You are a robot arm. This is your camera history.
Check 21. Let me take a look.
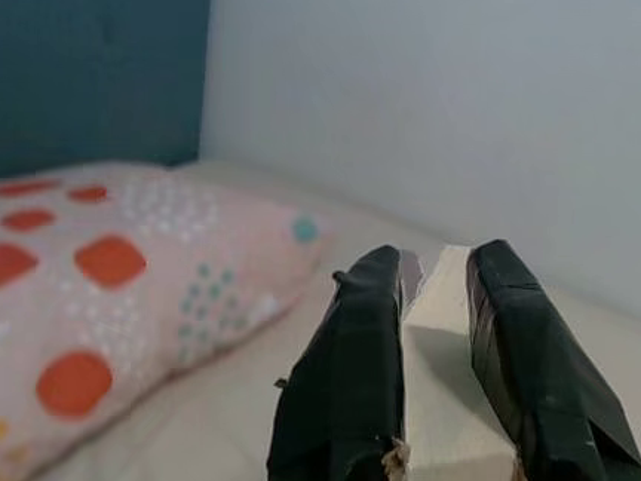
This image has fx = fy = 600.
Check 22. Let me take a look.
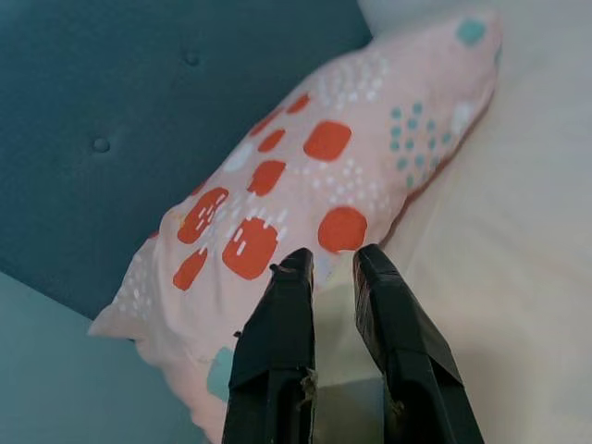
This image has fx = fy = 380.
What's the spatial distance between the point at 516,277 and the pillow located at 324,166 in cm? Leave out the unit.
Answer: 22.9
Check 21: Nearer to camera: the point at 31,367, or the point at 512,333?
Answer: point at 512,333
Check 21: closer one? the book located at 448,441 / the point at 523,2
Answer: book located at 448,441
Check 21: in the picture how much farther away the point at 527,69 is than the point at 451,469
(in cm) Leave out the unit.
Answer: 74.4
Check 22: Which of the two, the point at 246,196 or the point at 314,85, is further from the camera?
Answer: point at 314,85
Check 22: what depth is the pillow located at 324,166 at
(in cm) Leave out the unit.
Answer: 44.0
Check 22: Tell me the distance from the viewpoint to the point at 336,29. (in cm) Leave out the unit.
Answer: 84.2
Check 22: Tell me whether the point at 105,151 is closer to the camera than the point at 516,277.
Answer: No.
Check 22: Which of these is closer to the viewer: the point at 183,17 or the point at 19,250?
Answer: point at 19,250
